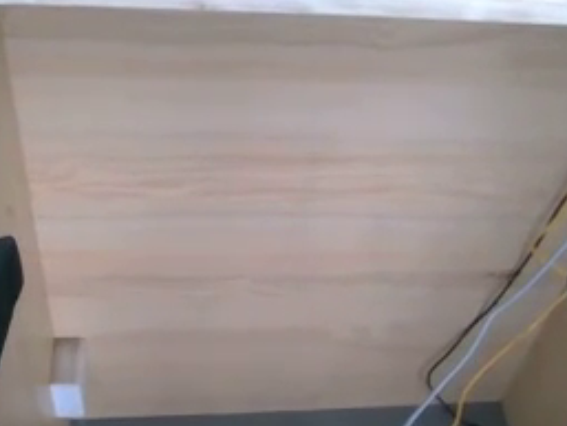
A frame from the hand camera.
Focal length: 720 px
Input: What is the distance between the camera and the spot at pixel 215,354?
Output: Approx. 102.0 centimetres
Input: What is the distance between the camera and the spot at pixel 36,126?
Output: Approx. 73.3 centimetres
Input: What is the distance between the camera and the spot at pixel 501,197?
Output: Approx. 89.7 centimetres
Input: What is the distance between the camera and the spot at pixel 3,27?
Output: Approx. 66.2 centimetres
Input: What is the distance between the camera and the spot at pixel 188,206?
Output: Approx. 83.4 centimetres
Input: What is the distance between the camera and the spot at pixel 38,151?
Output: Approx. 75.3 centimetres
